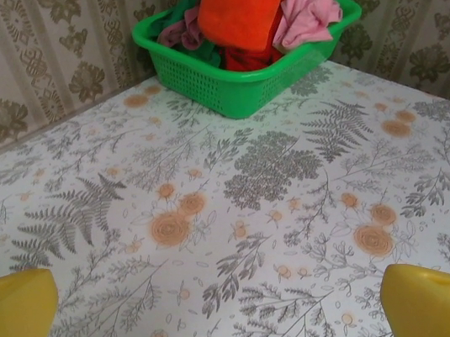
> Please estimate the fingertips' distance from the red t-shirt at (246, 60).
44.2 cm
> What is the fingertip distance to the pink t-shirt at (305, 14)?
44.5 cm
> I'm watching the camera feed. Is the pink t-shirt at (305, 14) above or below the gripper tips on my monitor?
above
